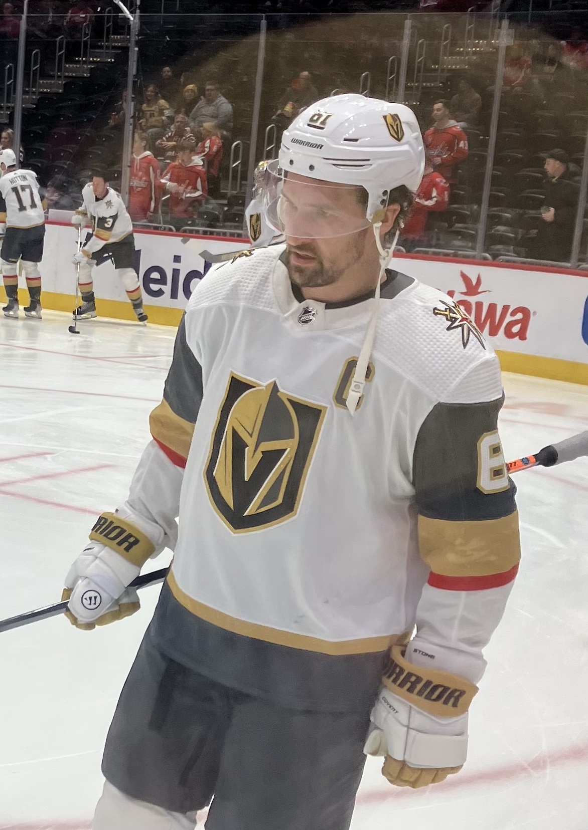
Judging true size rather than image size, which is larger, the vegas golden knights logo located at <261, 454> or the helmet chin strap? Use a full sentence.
In the comparison of the vegas golden knights logo located at <261, 454> and the helmet chin strap, the larger is the helmet chin strap.
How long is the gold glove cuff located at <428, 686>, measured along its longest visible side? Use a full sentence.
From one end to the other, the gold glove cuff located at <428, 686> is roughly 0.15 m.
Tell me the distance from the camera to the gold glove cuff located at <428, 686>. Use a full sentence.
The z-distance from the camera to the gold glove cuff located at <428, 686> is 2.47 m.
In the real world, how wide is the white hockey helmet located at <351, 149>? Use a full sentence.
The white hockey helmet located at <351, 149> is approximately 0.23 m in width.
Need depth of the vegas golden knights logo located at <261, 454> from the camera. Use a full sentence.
Along the camera's viewing axis, the vegas golden knights logo located at <261, 454> is 2.54 m out.
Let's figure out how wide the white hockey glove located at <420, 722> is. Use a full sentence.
Edge to edge, the white hockey glove located at <420, 722> spans 0.16 m.
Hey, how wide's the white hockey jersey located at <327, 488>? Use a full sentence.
Width-wise, the white hockey jersey located at <327, 488> comes in at 0.66 m.
